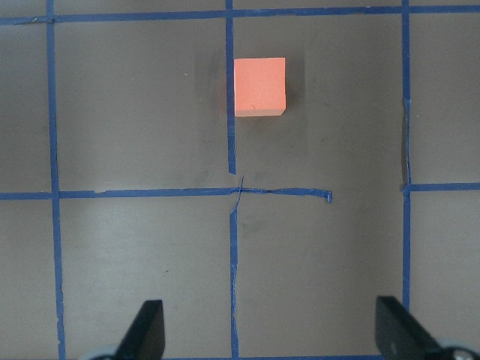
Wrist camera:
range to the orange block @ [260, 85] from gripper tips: 306mm.
